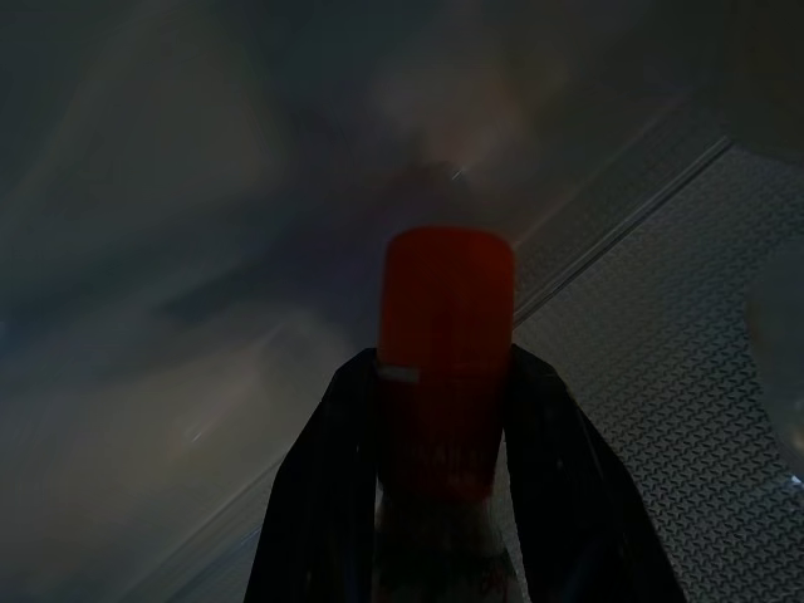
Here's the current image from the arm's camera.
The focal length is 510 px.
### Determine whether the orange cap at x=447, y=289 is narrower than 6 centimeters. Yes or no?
Yes

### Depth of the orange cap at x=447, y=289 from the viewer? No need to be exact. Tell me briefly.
Seen from the camera, the orange cap at x=447, y=289 lies at a depth of 9 centimeters.

